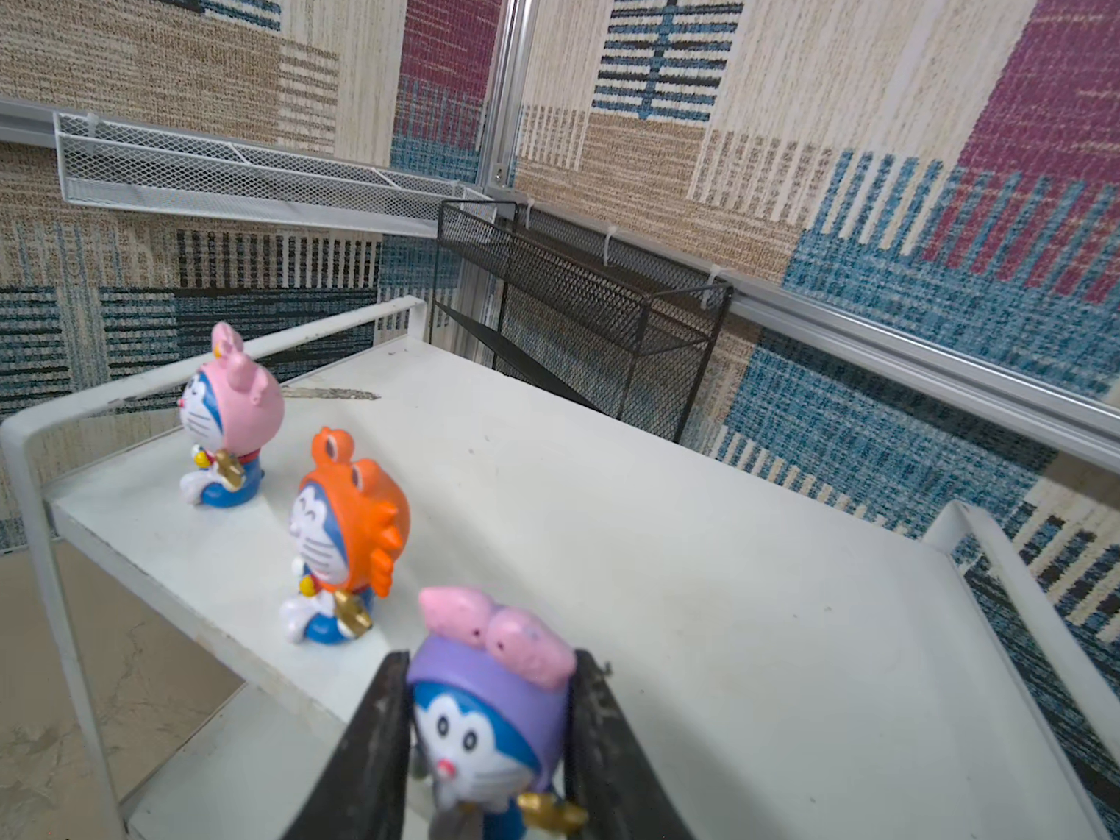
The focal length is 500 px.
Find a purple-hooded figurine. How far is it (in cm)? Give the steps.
Location: (491, 669)
Edge pixels: (416, 723), (566, 713)
Size in pixels = √((566 - 416)² + (723 - 713)²) = 150 px
Actual size ≈ 2.4 cm
Distance from the camera = focal length · actual size / size in pixels = 500 · 2.4 / 150 = 8.0 cm
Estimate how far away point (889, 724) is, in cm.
13.8
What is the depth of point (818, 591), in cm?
18.1
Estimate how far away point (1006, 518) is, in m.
0.37
